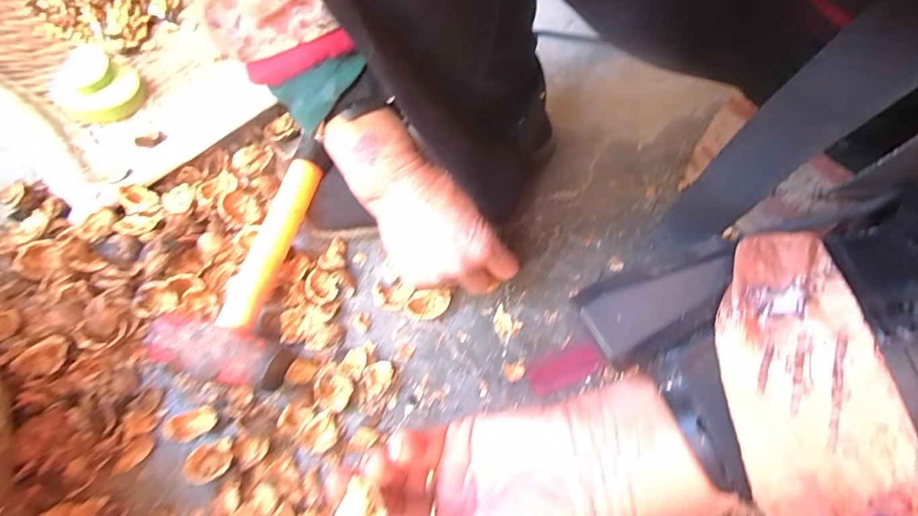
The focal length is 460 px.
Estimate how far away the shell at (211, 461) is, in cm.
31.7
